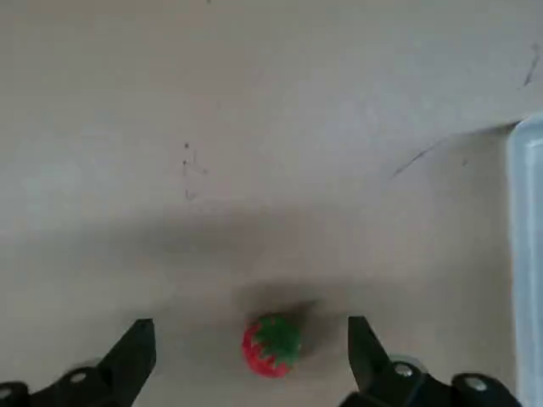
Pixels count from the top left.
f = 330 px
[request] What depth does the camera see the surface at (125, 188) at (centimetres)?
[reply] 19.3 cm
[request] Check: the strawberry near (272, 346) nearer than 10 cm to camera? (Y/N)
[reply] N
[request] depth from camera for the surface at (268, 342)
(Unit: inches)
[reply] 6.8 in
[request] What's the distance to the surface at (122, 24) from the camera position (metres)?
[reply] 0.187 m
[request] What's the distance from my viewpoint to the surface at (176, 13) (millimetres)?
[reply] 185 mm
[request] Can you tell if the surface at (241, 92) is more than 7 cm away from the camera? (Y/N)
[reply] Y
